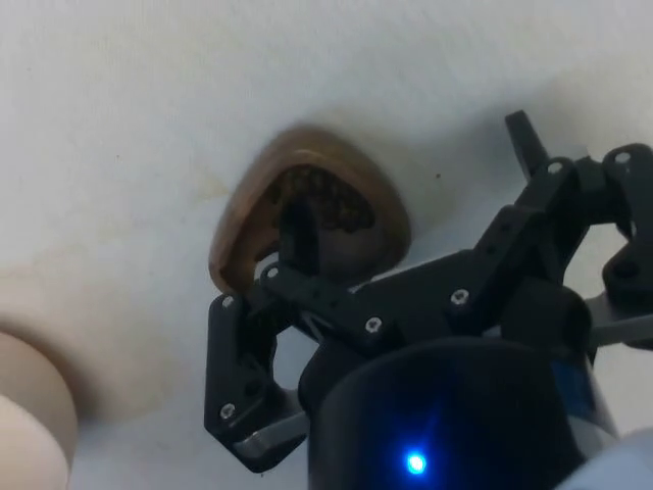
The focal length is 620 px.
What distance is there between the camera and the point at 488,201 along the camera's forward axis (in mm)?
272

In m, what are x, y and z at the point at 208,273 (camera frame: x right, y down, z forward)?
(-0.059, 0.008, 0.304)

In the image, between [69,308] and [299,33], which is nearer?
[299,33]

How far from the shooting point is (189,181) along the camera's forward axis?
27.4cm

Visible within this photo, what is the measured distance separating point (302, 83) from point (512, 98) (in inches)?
3.25

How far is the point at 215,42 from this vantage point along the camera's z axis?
238 mm

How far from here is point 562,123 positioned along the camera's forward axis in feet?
0.816

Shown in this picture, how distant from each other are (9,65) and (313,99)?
121 mm

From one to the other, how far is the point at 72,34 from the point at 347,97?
0.108m

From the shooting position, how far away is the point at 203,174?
272mm

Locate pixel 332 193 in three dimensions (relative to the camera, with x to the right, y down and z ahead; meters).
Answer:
(0.001, -0.027, 0.268)

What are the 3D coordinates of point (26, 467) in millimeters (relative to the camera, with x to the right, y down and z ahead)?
(-174, 121, 359)

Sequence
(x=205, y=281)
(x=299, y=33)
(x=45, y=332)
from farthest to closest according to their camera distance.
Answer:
(x=45, y=332)
(x=205, y=281)
(x=299, y=33)

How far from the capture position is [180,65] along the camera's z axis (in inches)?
9.62

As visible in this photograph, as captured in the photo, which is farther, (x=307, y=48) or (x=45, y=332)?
(x=45, y=332)

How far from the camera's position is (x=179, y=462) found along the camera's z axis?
0.397m

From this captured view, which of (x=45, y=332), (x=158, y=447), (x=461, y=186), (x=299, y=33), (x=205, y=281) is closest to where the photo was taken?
(x=299, y=33)

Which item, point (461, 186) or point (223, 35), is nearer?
point (223, 35)

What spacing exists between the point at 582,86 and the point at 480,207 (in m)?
0.063

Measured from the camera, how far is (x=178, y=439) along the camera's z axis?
38.3cm

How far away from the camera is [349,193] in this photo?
0.875 ft

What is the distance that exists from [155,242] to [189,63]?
0.294 ft
